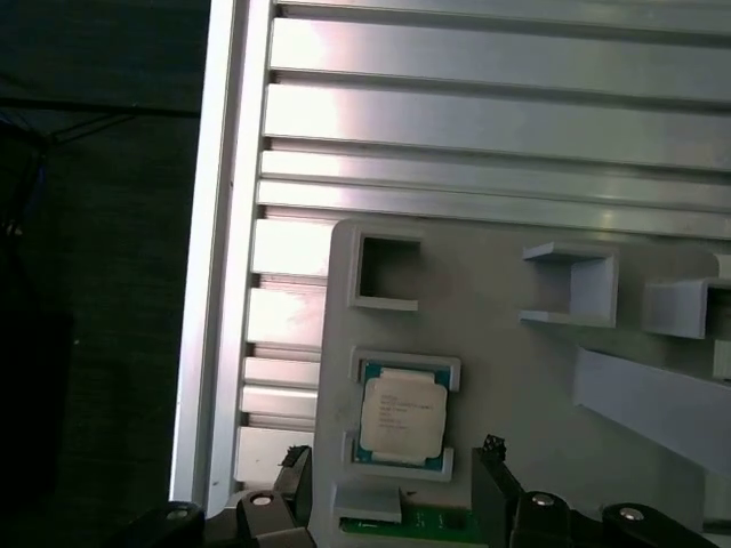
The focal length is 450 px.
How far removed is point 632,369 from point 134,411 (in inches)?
45.54

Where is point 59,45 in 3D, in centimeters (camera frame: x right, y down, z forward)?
(-77.2, -59.8, 113.7)

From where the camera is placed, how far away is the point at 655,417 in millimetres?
182

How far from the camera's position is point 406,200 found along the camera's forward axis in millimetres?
259

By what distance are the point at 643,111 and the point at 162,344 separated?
109.1cm

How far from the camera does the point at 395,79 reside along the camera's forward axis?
261 millimetres

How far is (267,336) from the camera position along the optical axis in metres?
0.26

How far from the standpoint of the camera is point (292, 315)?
0.852 feet

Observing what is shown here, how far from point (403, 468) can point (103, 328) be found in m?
1.09

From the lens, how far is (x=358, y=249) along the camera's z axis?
214 millimetres

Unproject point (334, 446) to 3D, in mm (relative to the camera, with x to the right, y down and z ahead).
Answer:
(-16, 92, 249)

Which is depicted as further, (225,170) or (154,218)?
(154,218)

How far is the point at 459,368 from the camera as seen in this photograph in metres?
0.24

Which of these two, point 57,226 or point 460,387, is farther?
point 57,226

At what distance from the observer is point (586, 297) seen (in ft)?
0.76

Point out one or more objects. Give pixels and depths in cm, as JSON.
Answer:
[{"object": "cpu", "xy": [403, 418], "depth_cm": 23.4}, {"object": "green module", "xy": [411, 524], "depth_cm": 23.1}]

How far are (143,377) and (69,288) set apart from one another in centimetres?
29.1
